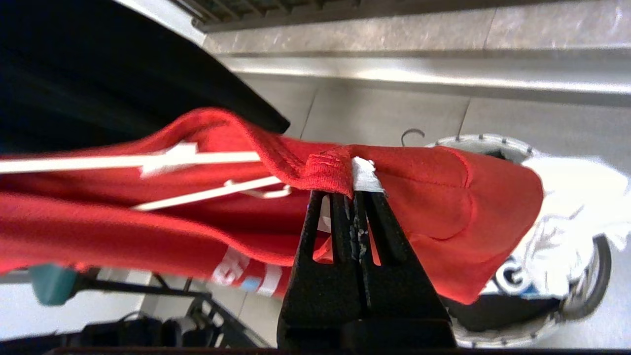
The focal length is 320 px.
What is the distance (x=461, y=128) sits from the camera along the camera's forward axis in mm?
913

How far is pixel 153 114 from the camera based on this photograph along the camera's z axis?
0.474 m

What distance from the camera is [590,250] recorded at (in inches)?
16.47

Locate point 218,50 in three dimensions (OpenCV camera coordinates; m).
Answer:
(-0.436, -0.566, 1.394)

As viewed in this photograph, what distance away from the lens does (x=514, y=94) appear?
80.6cm

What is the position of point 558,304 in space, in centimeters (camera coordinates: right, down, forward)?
(35.1, 18.4, 45.6)

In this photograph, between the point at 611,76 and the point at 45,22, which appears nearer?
the point at 45,22

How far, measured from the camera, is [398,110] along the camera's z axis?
1038 millimetres

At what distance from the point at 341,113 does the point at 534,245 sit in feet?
2.743

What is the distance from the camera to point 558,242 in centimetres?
43.1

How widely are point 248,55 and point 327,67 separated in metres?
0.379

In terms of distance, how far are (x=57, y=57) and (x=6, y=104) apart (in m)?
0.084

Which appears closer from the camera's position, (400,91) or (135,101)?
(135,101)

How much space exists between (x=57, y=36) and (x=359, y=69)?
30.81 inches

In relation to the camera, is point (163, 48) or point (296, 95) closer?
point (163, 48)

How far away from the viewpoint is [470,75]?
2.557 ft

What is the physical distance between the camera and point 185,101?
0.500 m

